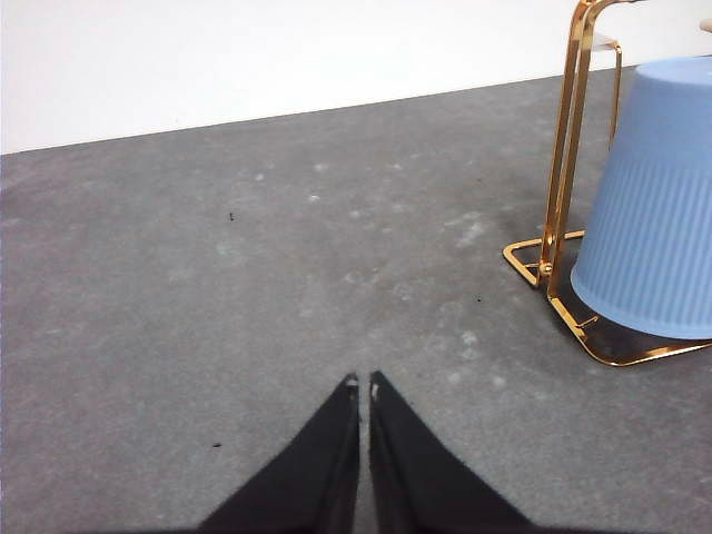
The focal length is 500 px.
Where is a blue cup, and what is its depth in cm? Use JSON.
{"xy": [641, 272], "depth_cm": 22.7}
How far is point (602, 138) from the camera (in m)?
0.540
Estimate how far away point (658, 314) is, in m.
0.228
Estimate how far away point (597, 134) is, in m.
0.550
